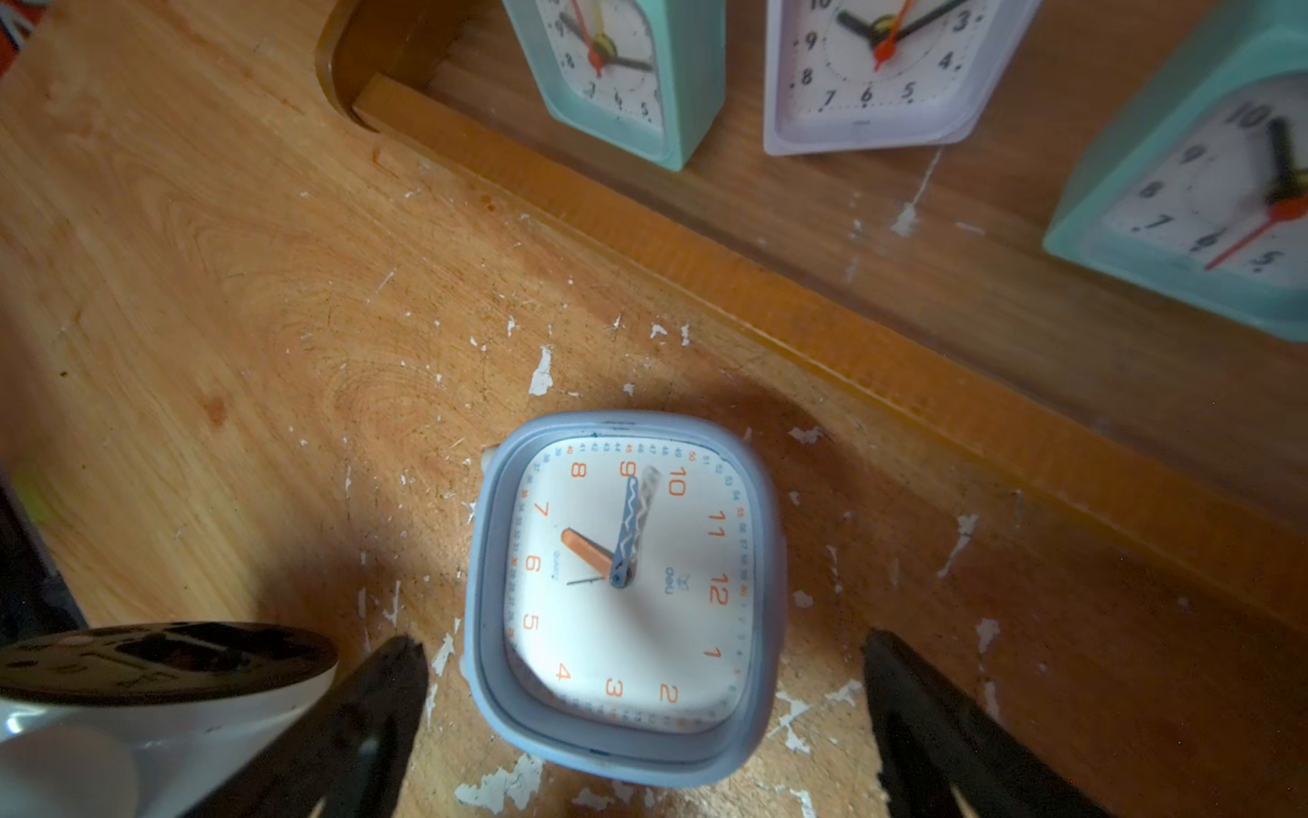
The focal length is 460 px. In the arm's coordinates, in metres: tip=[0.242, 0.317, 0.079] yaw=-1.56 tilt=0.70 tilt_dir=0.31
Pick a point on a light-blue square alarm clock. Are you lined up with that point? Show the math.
Light-blue square alarm clock: at (629, 61)
Going straight down, the gripper lands at: (673, 617)
Gap right in the picture ≈ -0.006 m
Gap up in the picture ≈ 0.144 m
Picture right, in the arm's axes = (cos(yaw), sin(yaw)) = (cos(-1.56), sin(-1.56)) = (0.011, -1.000)
Picture up, in the arm's axes = (-sin(yaw), cos(yaw)) = (1.000, 0.011)
Move = gap right × picture right + gap up × picture up = -0.006 × (0.011, -1.000) + 0.144 × (1.000, 0.011) = (0.144, 0.008) m
New position = tip + move = (0.242, 0.317) + (0.144, 0.008) = (0.386, 0.325) m
Length of the move = √(0.144² + 0.008²) = 0.144 m
Lined up (within 0.02 m)? 0.144 ≥ 0.02, so no
